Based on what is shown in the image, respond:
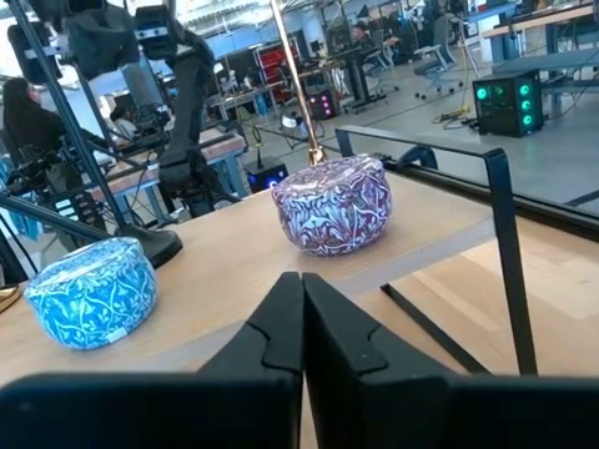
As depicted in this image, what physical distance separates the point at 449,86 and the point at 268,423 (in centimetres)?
548.7

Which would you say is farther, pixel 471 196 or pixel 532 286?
pixel 471 196

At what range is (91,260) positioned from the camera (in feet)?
0.657

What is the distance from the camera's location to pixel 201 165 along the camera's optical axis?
28.61 inches

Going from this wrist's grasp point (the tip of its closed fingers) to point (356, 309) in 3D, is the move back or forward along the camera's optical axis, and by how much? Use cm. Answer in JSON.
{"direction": "back", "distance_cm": 2.7}

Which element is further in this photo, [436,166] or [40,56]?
[436,166]

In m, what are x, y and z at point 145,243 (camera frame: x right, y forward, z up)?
(-0.113, 0.287, -0.014)

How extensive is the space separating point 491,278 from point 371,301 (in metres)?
0.117

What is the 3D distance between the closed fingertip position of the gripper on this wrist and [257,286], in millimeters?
104

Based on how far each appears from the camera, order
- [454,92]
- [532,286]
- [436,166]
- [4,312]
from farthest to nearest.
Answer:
[454,92], [436,166], [532,286], [4,312]

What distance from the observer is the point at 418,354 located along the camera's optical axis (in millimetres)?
65

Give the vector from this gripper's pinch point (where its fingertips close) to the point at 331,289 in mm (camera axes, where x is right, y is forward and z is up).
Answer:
(6, -16, 3)

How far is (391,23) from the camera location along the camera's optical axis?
4795 mm

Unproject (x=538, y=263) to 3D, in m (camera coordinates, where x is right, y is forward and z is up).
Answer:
(0.229, 0.408, -0.038)

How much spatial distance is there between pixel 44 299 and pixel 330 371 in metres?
0.161

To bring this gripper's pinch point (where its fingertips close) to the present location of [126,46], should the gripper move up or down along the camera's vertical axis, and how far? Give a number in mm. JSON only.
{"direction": "up", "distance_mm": 229}

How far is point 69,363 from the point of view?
19.1 cm

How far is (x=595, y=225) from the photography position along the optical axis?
0.421 metres

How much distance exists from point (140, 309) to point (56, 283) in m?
0.041

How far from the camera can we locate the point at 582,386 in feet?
0.122

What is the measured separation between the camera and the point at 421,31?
4.818 meters

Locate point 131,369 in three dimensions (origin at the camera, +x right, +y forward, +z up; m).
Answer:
(-0.075, 0.175, -0.065)

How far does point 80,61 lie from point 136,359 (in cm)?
40.7

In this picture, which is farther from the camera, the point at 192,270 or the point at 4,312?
the point at 4,312

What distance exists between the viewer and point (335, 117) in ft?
17.763

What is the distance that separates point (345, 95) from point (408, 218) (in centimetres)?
544.8

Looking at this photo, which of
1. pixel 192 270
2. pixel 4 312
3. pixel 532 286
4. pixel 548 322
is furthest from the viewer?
pixel 532 286
